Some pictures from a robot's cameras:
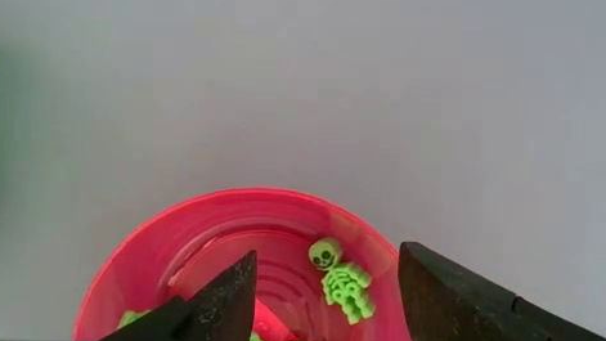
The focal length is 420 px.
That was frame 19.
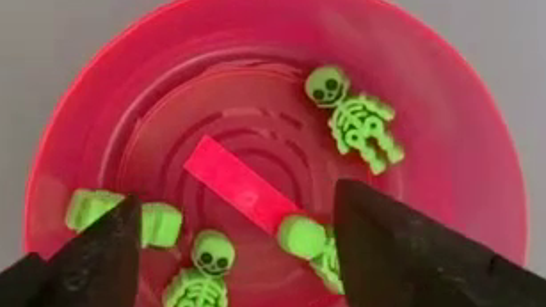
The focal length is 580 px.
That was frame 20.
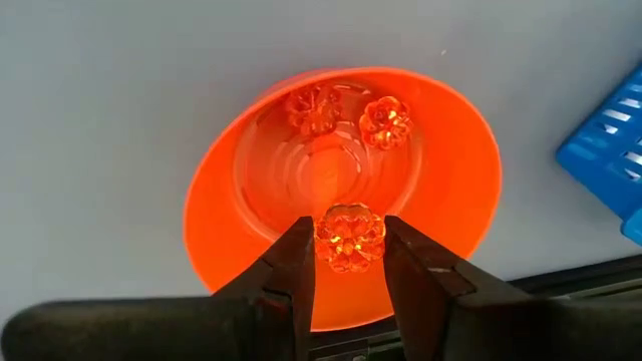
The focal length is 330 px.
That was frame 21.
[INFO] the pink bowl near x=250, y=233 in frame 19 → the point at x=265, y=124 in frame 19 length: 46 millimeters.
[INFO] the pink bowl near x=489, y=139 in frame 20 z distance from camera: 149 millimeters.
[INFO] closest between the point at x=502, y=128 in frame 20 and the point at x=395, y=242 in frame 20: The point at x=395, y=242 in frame 20.
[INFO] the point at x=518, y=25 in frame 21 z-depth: 135 millimeters.
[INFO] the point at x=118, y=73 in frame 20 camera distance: 139 millimeters.
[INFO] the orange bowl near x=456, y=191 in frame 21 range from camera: 140 millimeters.
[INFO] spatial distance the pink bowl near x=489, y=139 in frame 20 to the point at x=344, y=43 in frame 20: 43 millimeters.
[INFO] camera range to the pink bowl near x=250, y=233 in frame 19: 168 millimeters.
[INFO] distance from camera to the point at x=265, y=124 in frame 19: 176 millimeters.
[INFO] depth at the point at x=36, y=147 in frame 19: 168 millimeters.
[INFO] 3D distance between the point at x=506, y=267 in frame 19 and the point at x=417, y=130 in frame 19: 71 millimeters.
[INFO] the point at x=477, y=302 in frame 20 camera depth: 68 millimeters.
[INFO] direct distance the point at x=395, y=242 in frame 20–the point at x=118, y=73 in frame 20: 84 millimeters.
